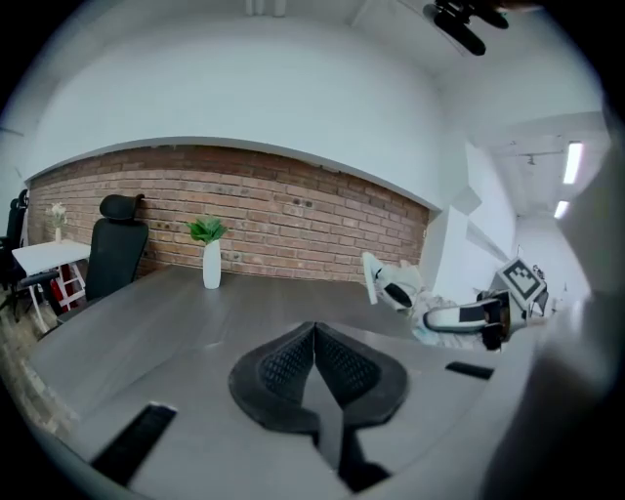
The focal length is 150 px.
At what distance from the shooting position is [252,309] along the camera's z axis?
18.99 inches

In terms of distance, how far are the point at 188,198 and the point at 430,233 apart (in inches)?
69.53

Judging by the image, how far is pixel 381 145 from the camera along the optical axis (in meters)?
0.736

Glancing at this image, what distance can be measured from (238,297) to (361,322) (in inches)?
19.14

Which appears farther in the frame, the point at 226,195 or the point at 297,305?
the point at 226,195

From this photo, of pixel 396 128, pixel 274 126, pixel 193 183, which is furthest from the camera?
pixel 396 128

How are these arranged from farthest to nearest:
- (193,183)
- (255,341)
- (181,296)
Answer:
1. (193,183)
2. (181,296)
3. (255,341)

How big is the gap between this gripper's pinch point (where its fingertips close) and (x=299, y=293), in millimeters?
593

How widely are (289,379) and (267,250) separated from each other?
774 millimetres

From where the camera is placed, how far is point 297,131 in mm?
611

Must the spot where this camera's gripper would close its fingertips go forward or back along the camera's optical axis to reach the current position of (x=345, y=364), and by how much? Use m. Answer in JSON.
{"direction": "back", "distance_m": 0.038}

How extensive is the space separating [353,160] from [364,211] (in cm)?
33.9

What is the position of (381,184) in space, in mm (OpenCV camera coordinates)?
(438, -417, 846)

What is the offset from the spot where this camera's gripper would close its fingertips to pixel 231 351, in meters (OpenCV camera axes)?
(-0.201, 0.191, 0.178)

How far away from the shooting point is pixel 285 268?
0.848 meters

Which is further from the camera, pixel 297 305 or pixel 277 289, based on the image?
pixel 277 289

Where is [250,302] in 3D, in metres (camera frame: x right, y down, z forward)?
(-0.238, 0.203, 0.524)

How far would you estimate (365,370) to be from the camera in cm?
5.9

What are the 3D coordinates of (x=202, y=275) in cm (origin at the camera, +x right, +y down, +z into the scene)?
(-55.0, 13.3, 63.5)

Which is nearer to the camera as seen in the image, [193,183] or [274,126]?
[274,126]

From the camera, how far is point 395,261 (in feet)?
3.498

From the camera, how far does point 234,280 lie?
0.671m

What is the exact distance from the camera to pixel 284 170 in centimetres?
75.8

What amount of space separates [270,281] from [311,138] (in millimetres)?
766

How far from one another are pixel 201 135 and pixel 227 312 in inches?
31.37

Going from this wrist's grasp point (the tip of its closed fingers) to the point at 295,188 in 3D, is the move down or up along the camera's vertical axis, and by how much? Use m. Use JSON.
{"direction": "up", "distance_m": 0.394}

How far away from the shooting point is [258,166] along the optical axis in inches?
28.26
